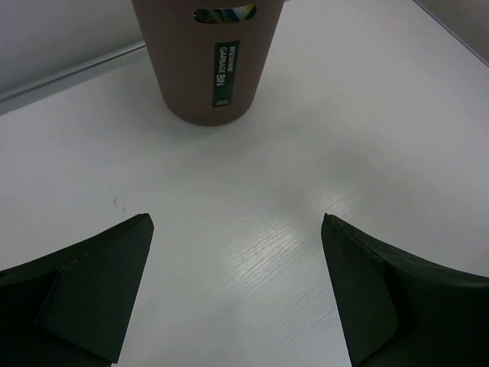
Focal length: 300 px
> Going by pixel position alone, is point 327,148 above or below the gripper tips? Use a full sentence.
In the camera image, point 327,148 is above the gripper tips.
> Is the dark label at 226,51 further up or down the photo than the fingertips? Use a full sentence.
In the photo, the dark label at 226,51 appears further up.
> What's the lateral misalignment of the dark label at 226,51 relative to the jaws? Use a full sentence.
The lateral offset of the dark label at 226,51 from the gripper fingertips is 1.4 centimetres to the left.
